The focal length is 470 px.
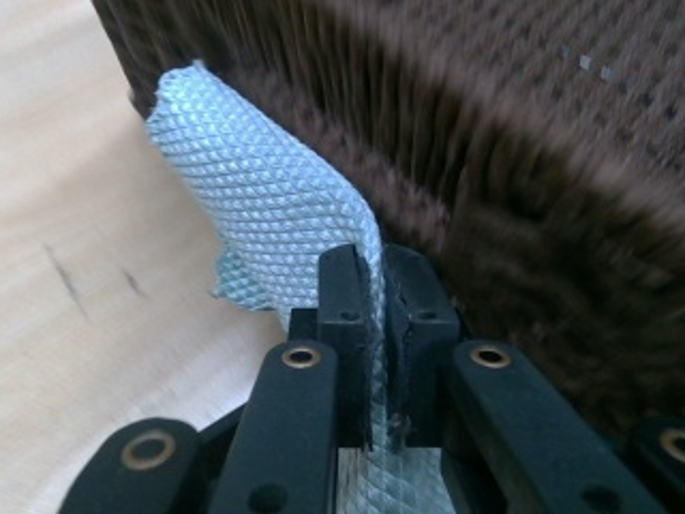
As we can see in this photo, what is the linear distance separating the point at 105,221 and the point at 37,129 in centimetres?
7.1

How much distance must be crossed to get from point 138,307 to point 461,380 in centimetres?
14.4

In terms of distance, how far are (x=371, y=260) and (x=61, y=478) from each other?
0.427ft

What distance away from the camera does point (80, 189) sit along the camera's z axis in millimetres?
202

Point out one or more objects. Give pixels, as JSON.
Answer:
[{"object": "grey mesh cloth", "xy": [268, 187]}]

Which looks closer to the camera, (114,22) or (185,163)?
(185,163)

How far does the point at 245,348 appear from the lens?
17.0cm

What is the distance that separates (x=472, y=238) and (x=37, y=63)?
259 millimetres

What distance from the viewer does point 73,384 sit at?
161 mm

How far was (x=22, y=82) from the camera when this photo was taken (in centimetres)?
23.5

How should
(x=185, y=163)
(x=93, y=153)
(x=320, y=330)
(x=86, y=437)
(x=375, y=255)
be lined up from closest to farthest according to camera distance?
(x=320, y=330) < (x=375, y=255) < (x=185, y=163) < (x=86, y=437) < (x=93, y=153)

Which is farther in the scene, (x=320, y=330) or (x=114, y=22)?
(x=114, y=22)

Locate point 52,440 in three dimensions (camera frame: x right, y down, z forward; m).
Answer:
(-0.098, 0.062, 0.152)

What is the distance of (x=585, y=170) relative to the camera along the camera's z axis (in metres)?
0.078

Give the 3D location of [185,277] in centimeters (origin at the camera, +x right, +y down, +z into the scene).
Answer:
(-6.3, 0.8, 18.3)

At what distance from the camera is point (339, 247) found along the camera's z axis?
107 millimetres

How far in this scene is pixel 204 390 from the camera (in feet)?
0.531

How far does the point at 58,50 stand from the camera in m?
0.248
